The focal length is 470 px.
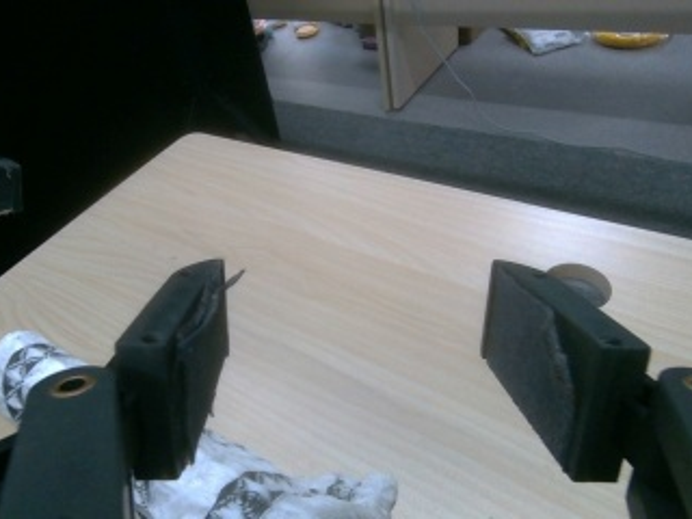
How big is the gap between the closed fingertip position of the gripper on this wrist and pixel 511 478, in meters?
0.242

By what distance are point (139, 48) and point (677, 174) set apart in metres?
1.518

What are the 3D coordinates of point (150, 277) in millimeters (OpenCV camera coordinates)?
(-201, 19, 468)

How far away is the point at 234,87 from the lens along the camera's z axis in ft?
4.716

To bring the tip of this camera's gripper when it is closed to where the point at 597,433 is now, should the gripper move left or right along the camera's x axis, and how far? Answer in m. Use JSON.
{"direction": "right", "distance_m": 0.037}

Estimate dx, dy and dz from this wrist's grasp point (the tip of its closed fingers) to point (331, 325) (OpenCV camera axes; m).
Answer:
(-0.013, 0.049, 0.281)

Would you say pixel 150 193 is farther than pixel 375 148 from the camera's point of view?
No

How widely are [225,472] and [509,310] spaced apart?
0.084 m

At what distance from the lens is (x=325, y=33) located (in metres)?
2.392

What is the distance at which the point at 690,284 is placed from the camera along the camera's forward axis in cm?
37.0

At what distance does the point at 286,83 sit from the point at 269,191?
5.646 ft

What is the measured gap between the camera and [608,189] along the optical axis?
1.331 meters

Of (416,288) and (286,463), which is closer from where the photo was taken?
(286,463)

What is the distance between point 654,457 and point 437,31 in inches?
78.22

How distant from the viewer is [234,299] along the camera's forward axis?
0.431m

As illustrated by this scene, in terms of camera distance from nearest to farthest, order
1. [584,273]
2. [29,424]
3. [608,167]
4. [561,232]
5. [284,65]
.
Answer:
[29,424], [584,273], [561,232], [608,167], [284,65]

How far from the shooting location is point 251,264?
1.505 feet

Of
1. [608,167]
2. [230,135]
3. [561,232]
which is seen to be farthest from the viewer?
[230,135]

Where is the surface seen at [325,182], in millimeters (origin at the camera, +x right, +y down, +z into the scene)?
(-24, -87, 533)

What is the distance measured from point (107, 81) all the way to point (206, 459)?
133.9 cm

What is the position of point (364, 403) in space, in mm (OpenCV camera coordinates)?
(13, 104, 342)

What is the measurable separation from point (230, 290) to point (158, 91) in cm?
115.8

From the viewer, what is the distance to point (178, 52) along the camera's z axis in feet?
4.537

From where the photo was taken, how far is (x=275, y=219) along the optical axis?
50.2cm

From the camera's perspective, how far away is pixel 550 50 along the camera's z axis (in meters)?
1.879

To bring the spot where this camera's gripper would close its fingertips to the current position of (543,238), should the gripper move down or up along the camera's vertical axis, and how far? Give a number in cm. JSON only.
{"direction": "up", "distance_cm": 2.5}

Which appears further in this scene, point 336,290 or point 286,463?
point 336,290
